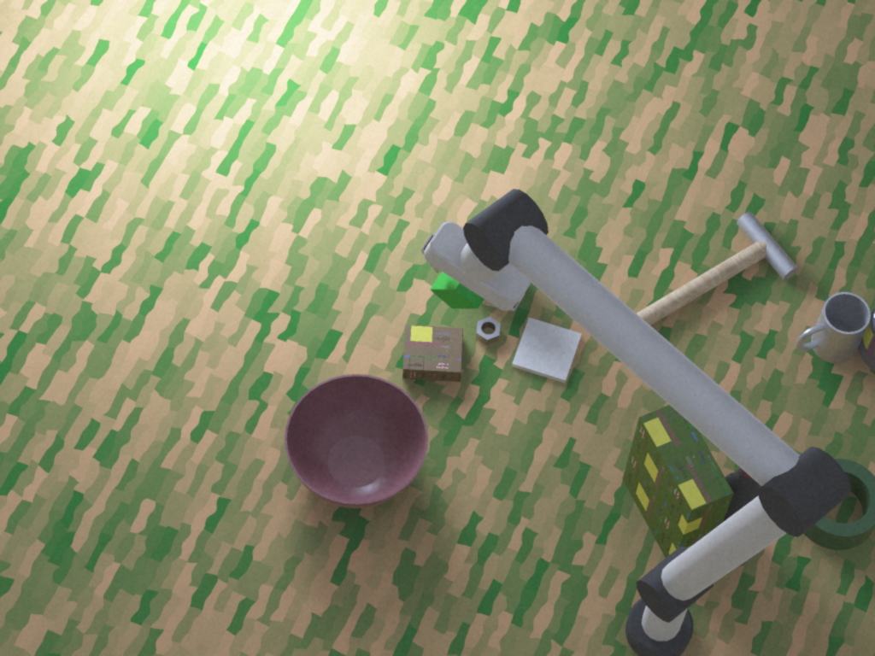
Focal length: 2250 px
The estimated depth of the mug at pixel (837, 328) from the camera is 3.17 m.
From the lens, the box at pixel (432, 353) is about 3.10 m away.
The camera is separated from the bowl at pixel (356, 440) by 3.06 m.
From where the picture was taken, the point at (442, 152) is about 3.29 m away.
